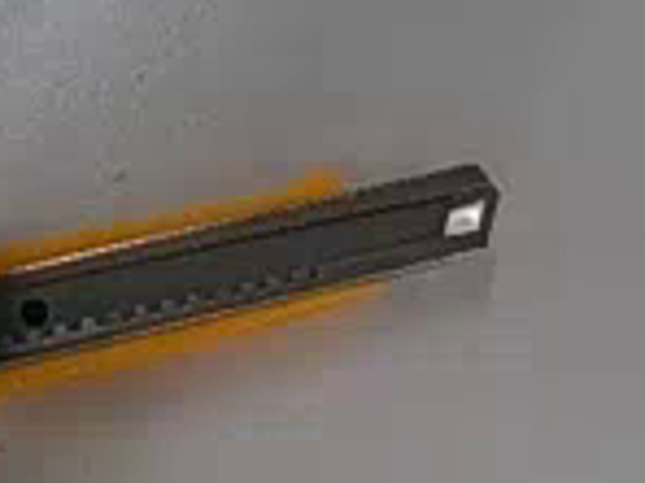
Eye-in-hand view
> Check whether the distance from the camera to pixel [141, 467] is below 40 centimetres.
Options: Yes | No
Yes
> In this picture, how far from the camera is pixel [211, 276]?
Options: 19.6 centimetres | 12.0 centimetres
19.6 centimetres
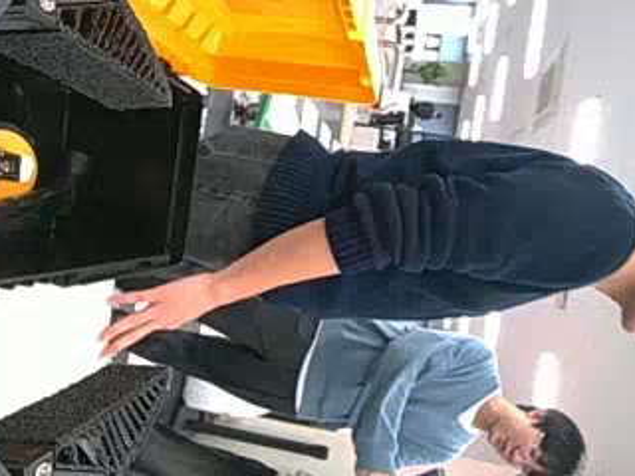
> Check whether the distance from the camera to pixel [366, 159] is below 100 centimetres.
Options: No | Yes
Yes
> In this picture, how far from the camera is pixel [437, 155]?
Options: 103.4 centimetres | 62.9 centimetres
62.9 centimetres
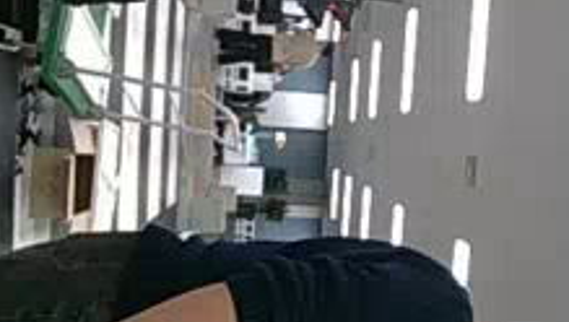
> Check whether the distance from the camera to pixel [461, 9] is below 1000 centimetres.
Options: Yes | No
Yes
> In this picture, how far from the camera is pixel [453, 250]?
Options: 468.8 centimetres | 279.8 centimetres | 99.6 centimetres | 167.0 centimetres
468.8 centimetres
